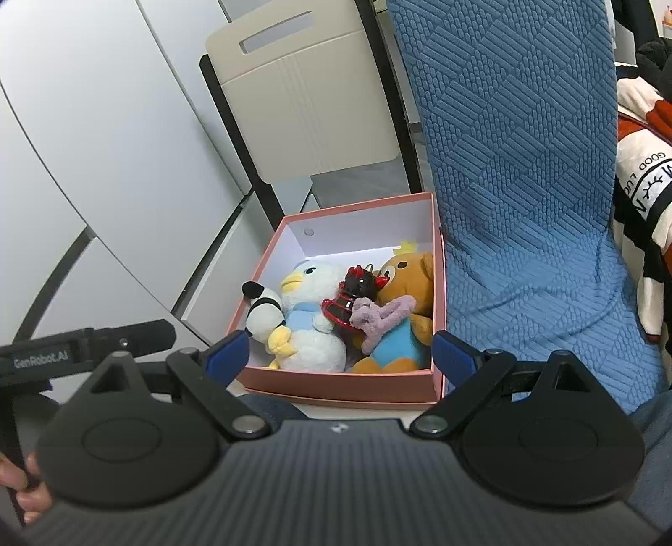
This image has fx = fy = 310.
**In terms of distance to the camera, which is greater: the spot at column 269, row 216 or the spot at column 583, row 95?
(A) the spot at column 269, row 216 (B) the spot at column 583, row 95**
A

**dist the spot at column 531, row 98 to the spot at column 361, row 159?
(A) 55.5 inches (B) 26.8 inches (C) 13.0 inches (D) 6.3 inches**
C

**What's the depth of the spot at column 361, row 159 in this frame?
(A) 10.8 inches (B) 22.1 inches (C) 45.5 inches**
B

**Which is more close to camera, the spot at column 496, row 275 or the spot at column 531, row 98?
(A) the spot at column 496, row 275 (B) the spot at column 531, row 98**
B

